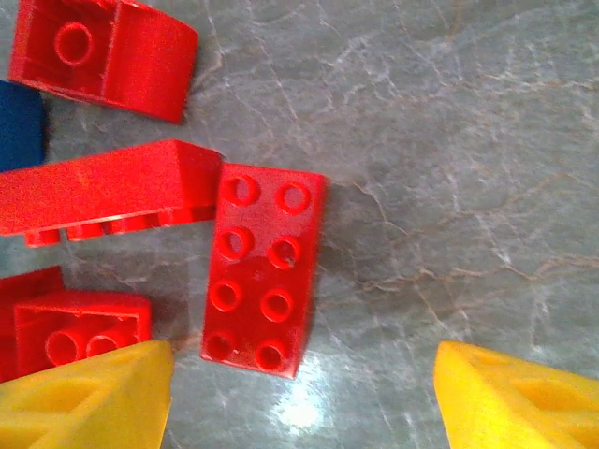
If a plate must go to the left of both the long red brick at (104, 192) and the red two-by-four brick at (264, 271) in the image, which one must it go beside, the long red brick at (104, 192) or the red two-by-four brick at (264, 271)? The long red brick
Answer true or false: the red two-by-four brick at (264, 271) is to the left of the long red brick at (104, 192). False
With y pointing up, when moving the mouse from the red two-by-four brick at (264, 271) to the long red brick at (104, 192), is the vertical offset negative or positive? Positive
